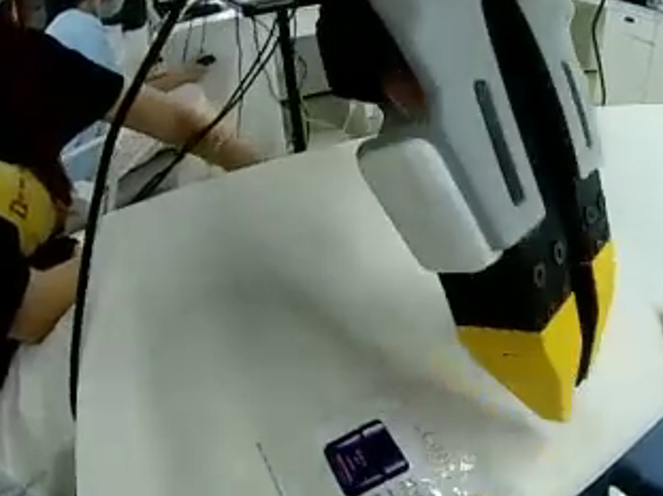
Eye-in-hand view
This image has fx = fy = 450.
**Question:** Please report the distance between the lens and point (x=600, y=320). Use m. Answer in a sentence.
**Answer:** The depth of point (x=600, y=320) is 0.120m.

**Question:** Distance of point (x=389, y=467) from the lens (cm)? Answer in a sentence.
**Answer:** The depth of point (x=389, y=467) is 12.5cm.

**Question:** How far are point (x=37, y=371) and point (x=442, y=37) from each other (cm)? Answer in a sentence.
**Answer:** The segment joining point (x=37, y=371) and point (x=442, y=37) has a length of 48.8cm.

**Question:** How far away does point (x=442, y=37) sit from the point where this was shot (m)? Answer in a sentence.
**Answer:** From where the picture was taken, point (x=442, y=37) is about 0.074m away.

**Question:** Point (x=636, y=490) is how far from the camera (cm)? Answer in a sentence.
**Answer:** Measured from the camera, point (x=636, y=490) is 9.8cm away.

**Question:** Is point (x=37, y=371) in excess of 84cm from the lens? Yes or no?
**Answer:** No.

